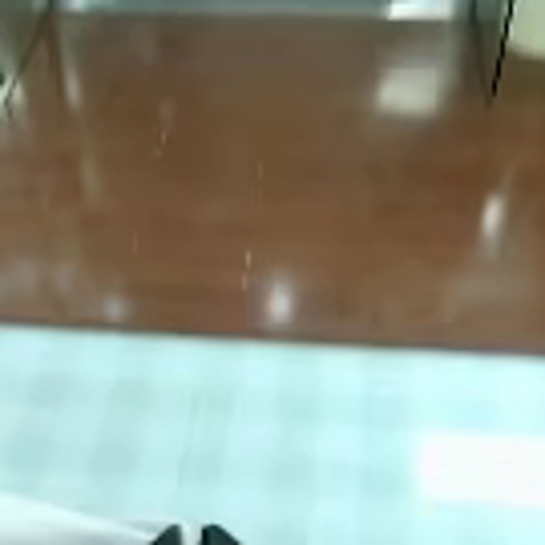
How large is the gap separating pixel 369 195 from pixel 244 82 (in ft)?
0.92

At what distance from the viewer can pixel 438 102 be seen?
1.21m

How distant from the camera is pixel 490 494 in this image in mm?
782

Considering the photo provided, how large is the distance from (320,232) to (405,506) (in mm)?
355

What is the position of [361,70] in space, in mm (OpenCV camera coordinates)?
(114, -262, 1265)

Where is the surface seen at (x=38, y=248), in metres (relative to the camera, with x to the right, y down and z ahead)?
(-0.256, -0.028, 1.005)

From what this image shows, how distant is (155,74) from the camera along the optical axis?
1.26 meters

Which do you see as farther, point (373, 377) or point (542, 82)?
point (542, 82)

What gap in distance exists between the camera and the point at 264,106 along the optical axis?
120.4 cm

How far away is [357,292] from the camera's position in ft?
3.15

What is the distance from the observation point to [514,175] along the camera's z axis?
110.1cm

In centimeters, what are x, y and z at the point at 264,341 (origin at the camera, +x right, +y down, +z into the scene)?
(-0.8, 6.7, 90.8)

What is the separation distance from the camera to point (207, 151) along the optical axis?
1136mm

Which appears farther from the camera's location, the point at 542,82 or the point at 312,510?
the point at 542,82

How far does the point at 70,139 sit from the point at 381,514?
634 mm

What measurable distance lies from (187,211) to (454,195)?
29.8 cm

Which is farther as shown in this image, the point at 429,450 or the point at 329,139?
the point at 329,139

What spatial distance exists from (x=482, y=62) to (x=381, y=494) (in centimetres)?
69.4

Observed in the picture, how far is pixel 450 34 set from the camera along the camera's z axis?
52.49 inches

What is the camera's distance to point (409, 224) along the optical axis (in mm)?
1038

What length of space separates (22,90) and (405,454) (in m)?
0.73
